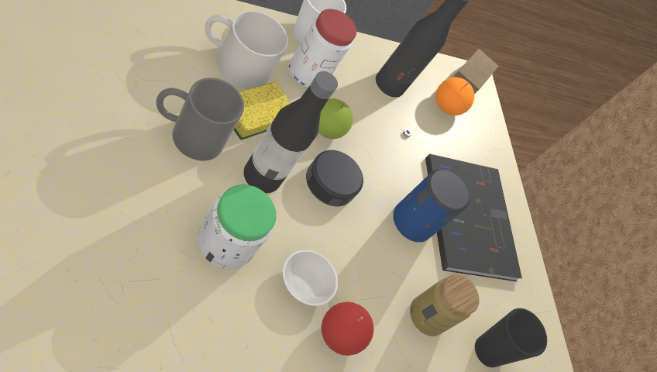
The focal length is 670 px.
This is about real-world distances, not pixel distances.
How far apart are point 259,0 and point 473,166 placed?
710mm

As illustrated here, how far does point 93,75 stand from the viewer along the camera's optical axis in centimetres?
96.4

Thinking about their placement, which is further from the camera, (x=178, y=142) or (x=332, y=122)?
(x=332, y=122)

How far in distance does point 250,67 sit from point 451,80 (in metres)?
0.39

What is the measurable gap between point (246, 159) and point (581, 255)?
0.92 meters

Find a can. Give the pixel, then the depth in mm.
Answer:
(334, 178), 1012 mm

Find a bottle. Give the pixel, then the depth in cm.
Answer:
(289, 136), 87.6 cm

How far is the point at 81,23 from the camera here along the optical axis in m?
1.00

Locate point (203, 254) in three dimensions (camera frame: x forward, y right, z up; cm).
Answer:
(88.8, -16.5, -9.0)

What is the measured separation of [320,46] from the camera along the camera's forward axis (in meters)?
1.05

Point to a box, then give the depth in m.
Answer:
(477, 70), 1.272 m

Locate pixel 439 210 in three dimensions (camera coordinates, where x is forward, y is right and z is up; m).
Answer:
(0.982, 0.162, -0.036)

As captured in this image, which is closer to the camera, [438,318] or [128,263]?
[128,263]

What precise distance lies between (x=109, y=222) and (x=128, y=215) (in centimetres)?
2.6

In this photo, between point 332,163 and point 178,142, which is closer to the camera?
point 178,142

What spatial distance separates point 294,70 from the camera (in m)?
1.11

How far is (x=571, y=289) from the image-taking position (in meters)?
1.57

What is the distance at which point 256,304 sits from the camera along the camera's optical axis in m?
0.89

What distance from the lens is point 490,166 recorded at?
4.032 feet

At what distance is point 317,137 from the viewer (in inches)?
42.75
